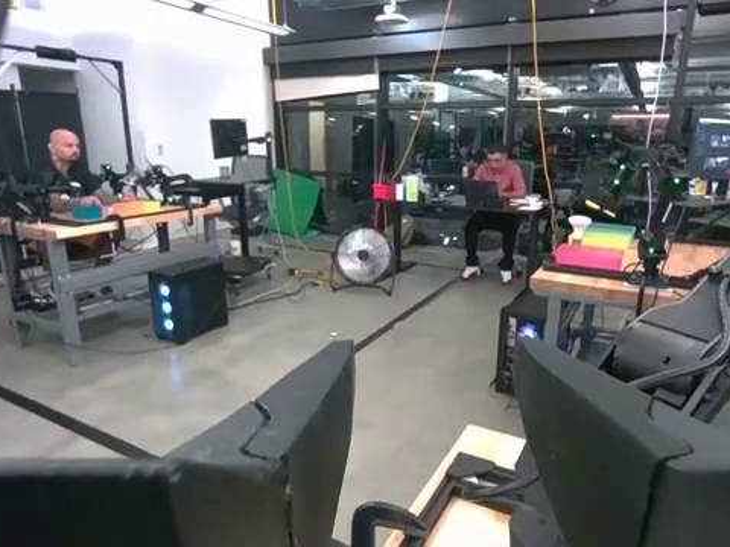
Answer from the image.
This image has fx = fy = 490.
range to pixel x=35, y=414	258.7 cm
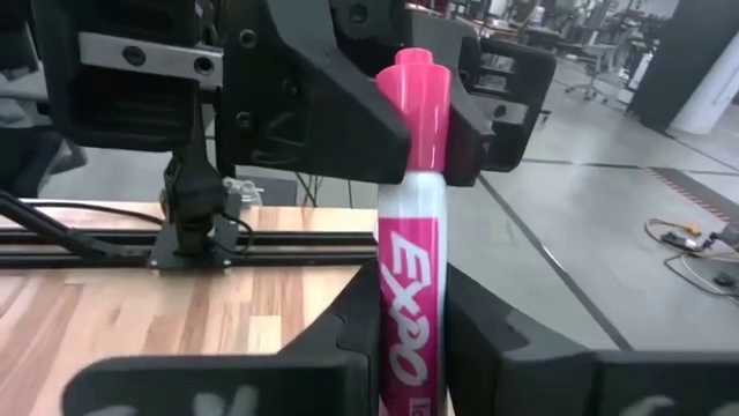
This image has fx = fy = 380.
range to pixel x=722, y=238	265.1 cm
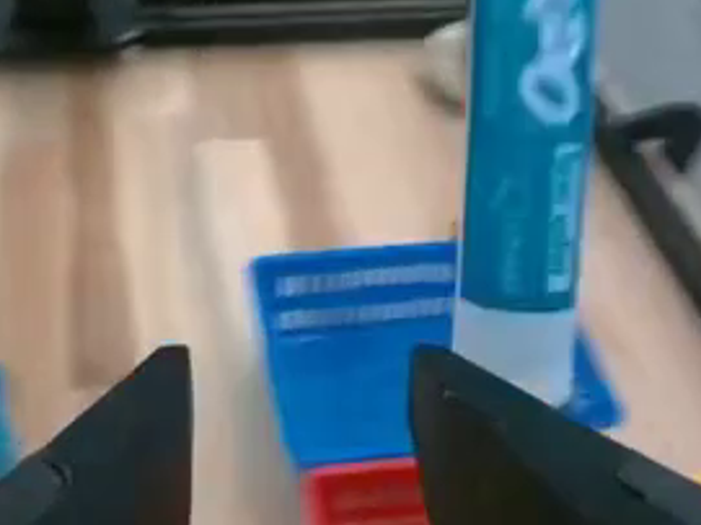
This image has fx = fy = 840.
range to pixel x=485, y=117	12.4 cm
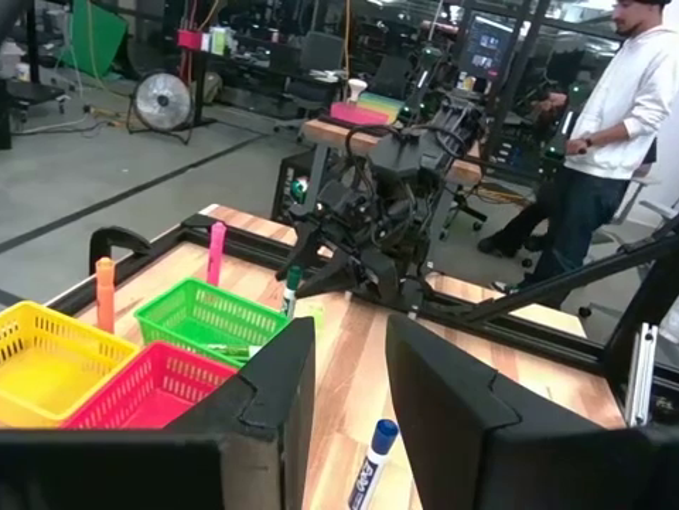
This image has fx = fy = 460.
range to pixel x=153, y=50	455.2 cm
